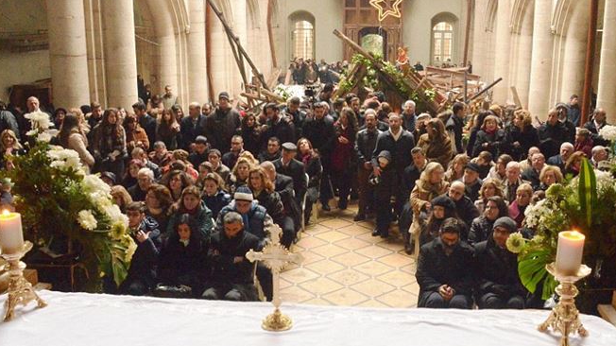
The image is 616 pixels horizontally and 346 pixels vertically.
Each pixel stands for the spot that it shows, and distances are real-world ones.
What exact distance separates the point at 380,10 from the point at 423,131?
29.8 ft

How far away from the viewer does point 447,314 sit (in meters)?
3.11

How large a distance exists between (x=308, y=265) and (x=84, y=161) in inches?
112

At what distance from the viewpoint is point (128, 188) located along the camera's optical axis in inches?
308

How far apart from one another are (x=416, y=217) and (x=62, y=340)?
199 inches

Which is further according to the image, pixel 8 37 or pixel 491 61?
pixel 491 61

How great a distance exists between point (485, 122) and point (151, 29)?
30.1ft

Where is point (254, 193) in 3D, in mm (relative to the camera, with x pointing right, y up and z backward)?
(-568, -216, -7521)

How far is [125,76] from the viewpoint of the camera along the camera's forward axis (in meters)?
11.9

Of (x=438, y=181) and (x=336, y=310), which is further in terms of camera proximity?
(x=438, y=181)

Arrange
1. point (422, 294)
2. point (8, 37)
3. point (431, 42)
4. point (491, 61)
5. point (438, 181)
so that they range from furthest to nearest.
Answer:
point (431, 42), point (491, 61), point (8, 37), point (438, 181), point (422, 294)

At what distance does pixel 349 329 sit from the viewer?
116 inches

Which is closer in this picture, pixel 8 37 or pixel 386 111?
pixel 386 111

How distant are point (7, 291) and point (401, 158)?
5924 mm

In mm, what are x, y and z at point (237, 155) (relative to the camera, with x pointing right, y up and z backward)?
(-887, 221, -8900)

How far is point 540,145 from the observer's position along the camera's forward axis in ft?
30.1

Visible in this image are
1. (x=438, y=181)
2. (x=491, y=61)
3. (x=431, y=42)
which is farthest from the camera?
(x=431, y=42)

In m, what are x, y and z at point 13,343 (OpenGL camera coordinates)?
(-1.19, -0.69, -2.89)

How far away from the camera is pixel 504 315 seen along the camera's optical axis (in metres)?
3.10

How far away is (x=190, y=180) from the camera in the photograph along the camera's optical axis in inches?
275

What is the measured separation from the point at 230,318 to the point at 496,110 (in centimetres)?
964

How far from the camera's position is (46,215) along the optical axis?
4308mm

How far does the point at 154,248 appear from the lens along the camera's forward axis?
19.0ft
